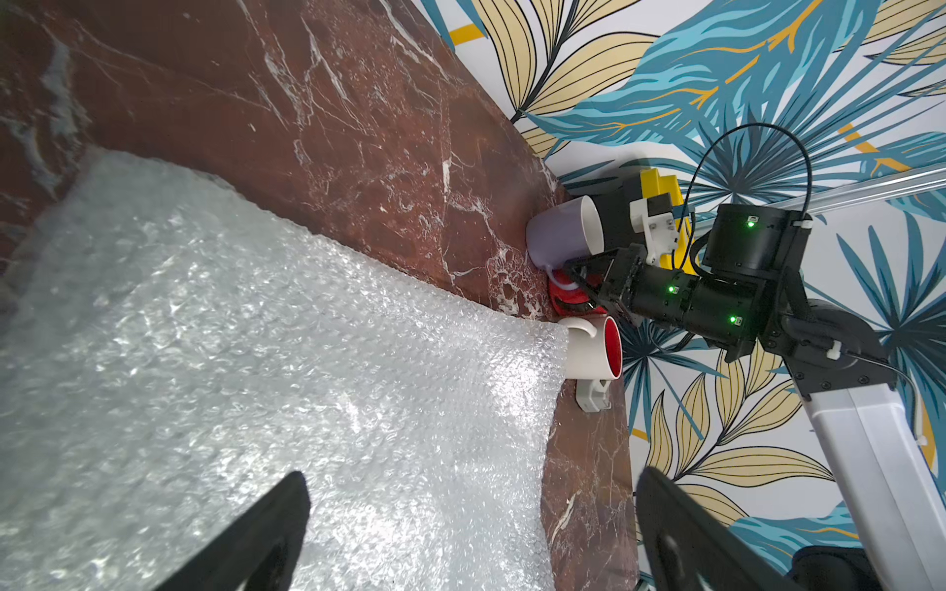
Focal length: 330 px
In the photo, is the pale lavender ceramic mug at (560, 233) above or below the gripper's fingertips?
Above
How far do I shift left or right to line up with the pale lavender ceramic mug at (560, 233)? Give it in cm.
Right 12.1 centimeters
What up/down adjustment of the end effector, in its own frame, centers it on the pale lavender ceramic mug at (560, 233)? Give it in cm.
Down 4.5 centimeters
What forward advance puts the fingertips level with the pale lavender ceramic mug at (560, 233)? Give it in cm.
37.1 centimeters
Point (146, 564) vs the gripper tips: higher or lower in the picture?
Lower
